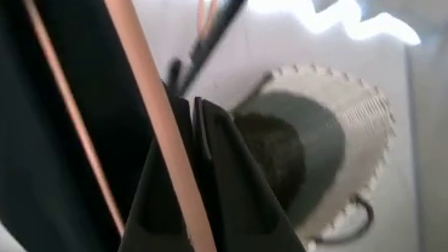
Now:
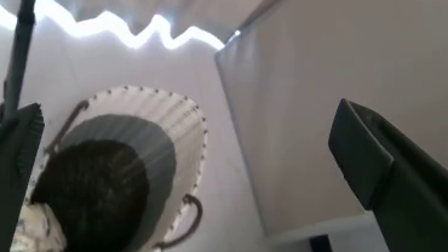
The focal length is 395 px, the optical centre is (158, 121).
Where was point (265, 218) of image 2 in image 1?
[426, 242]
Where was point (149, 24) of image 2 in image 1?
[335, 3]
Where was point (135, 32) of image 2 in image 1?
[318, 9]
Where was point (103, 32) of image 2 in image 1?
[283, 4]
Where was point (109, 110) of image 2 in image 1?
[287, 87]
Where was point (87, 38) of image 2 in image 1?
[265, 8]
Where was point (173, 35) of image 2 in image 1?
[362, 19]
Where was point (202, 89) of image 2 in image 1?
[383, 83]
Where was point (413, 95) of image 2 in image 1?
out of view
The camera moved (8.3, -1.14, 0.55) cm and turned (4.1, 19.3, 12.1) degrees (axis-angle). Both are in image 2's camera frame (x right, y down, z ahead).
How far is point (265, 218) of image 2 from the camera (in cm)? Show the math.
Same point in image 1: (426, 242)
Lens distortion: too large to triangulate
Depth ≈ 140.6 cm
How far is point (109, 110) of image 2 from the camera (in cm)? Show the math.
Same point in image 1: (287, 87)
Lens distortion: small
Without the rotation = (287, 87) rotated by (-4.1, -19.3, -12.1) degrees = (144, 105)
Shift in x = 144 - 109 = 35 px
Pixels from centre = 144 - 158 = -14 px
Depth = (focal length · move right - pixels from centre · move ahead) / shift = (395 · 8.3 - (-14) · 0.55) / 35 = (3278.5 - (-7.7)) / 35 = 3286.2 / 35 = 93.9 cm
